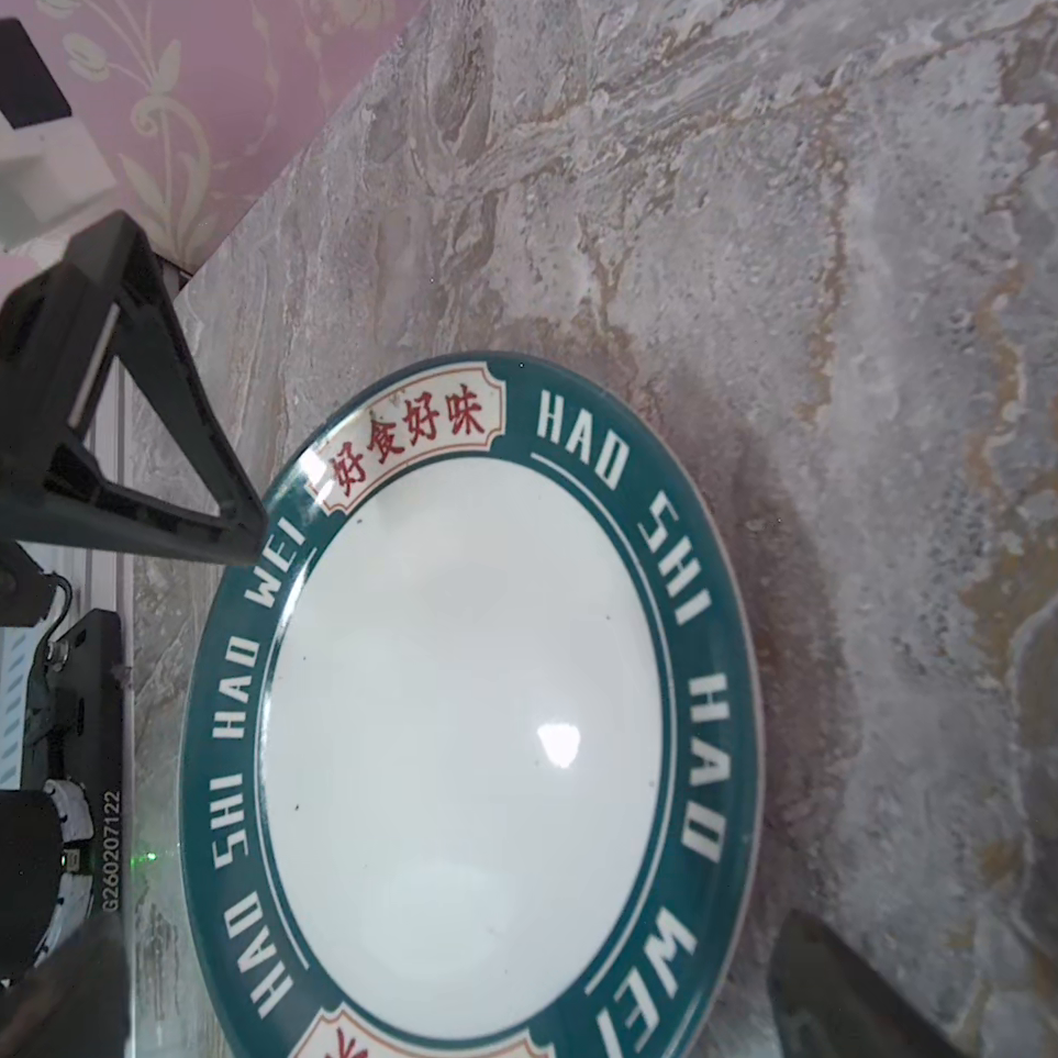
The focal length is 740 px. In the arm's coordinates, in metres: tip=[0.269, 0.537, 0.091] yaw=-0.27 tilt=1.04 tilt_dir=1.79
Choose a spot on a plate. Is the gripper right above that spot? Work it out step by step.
Plate: pixel (470, 756)
Where the gripper would land: (644, 924)
Offset right in the picture ≈ -0.046 m
Offset up in the picture ≈ 0.033 m
Picture right, in the arm's axes = (cos(yaw), sin(yaw)) = (cos(-0.27), sin(-0.27)) = (0.964, -0.267)
Picture up, in the arm's axes = (-sin(yaw), cos(yaw)) = (0.267, 0.964)
Move = offset right × picture right + offset up × picture up = -0.046 × (0.964, -0.267) + 0.033 × (0.267, 0.964) = (-0.036, 0.044) m
Target = tip + move = (0.269, 0.537) + (-0.036, 0.044) = (0.233, 0.581) m
Distance to move = √((-0.036)² + 0.044²) = 0.057 m
Lined up (within 0.02 m)? 0.057 ≥ 0.02, so no
